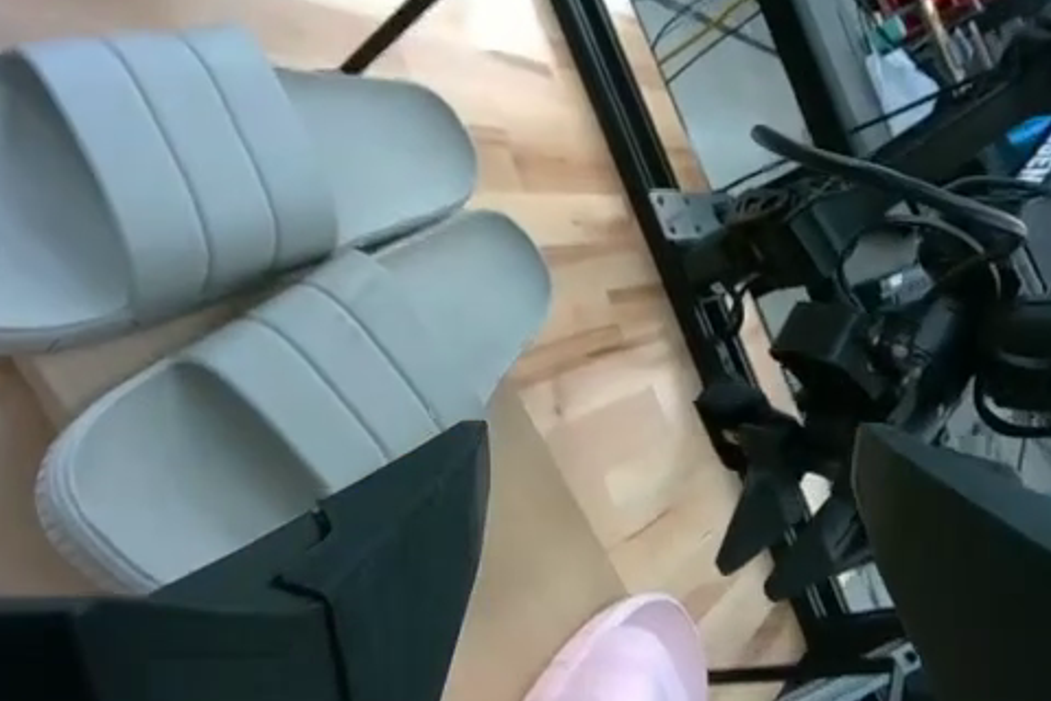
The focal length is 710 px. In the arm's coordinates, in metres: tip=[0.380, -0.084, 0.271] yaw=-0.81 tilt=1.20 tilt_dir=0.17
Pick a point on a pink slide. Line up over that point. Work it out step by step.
Pink slide: at (627, 671)
Going straight down, the gripper lands at: (125, 587)
Error right in the image ≈ 0.253 m
Error up in the image ≈ -0.004 m
Image right, in the arm's axes = (cos(yaw), sin(yaw)) = (cos(-0.81), sin(-0.81)) = (0.689, -0.724)
Image up, in the arm's axes = (-sin(yaw), cos(yaw)) = (0.724, 0.689)
Move = error right * image right + error up * image up = 0.253 * (0.689, -0.724) + (-0.004) * (0.724, 0.689) = (0.171, -0.186) m
Target = tip + move = (0.380, -0.084) + (0.171, -0.186) = (0.551, -0.270) m
Distance to move = sqrt(0.171^2 + (-0.186)^2) = 0.253 m
Already lined up (within 0.02 m)? 0.253 >= 0.02, so no
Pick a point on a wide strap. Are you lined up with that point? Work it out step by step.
Wide strap: at (174, 104)
Going straight down, the gripper lands at: (125, 587)
Error right in the image ≈ -0.042 m (as if seen from straight overhead; perspective puts the point's pixel right of the landing spot)
Error up in the image ≈ 0.149 m
Image right, in the arm's axes = (cos(yaw), sin(yaw)) = (cos(-0.81), sin(-0.81)) = (0.689, -0.724)
Image up, in the arm's axes = (-sin(yaw), cos(yaw)) = (0.724, 0.689)
Move = error right * image right + error up * image up = -0.042 * (0.689, -0.724) + 0.149 * (0.724, 0.689) = (0.079, 0.133) m
Target = tip + move = (0.380, -0.084) + (0.079, 0.133) = (0.459, 0.049) m
Distance to move = sqrt(0.079^2 + 0.133^2) = 0.155 m
Lined up (within 0.02 m)? 0.155 >= 0.02, so no
